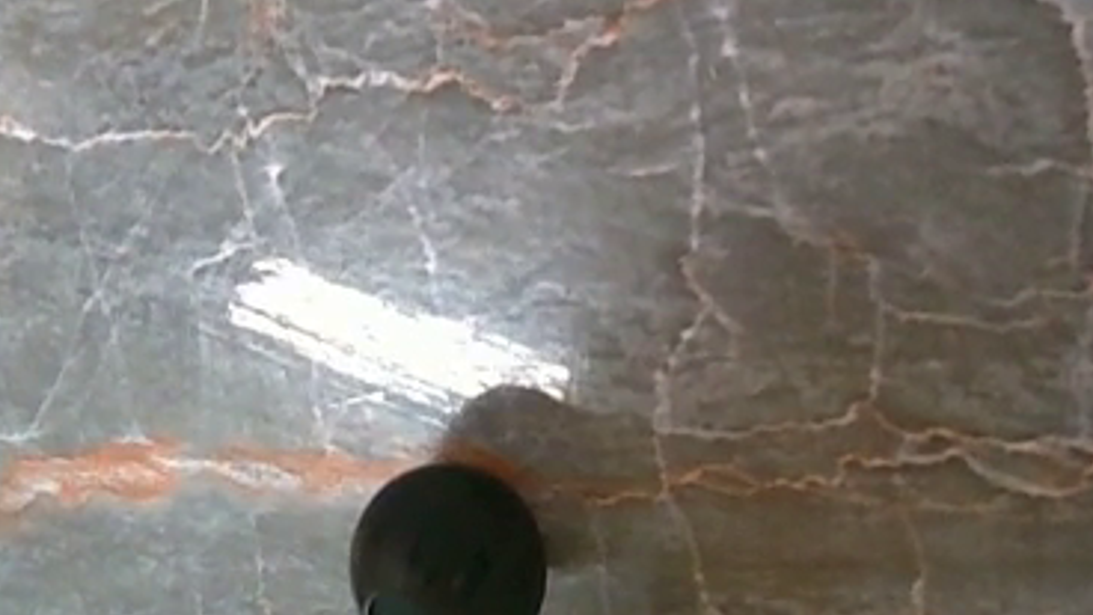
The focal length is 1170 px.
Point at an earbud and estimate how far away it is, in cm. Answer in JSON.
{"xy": [449, 565], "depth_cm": 8.6}
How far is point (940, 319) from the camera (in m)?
0.079
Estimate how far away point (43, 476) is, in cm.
10.6
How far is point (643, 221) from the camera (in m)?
0.082
